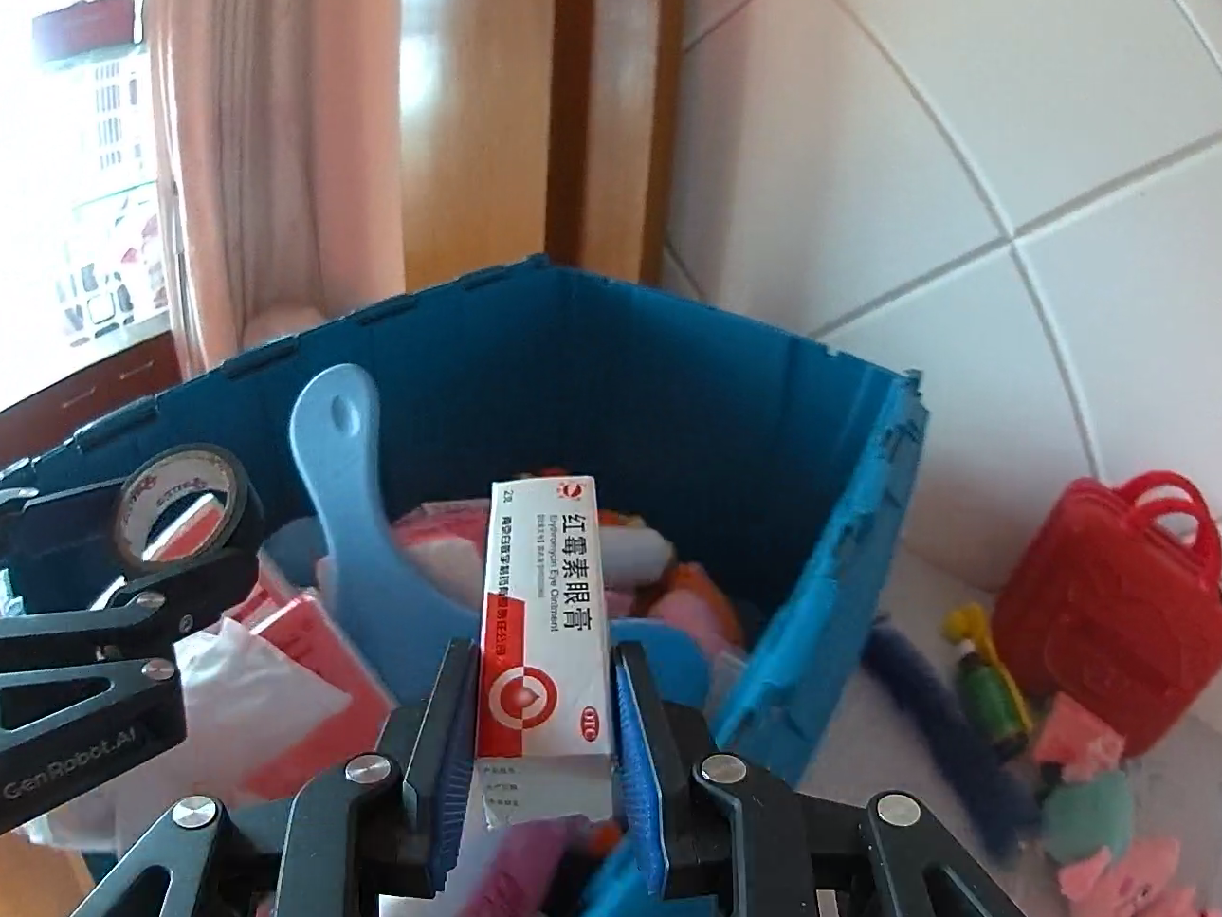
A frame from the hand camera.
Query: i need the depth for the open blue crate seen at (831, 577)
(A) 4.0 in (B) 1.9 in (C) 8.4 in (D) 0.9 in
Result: C
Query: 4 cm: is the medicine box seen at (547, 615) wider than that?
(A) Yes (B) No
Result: B
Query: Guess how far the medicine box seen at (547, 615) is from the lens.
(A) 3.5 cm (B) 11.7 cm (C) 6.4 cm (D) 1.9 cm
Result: B
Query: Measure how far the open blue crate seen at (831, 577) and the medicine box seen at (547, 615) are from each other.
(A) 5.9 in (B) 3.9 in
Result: A
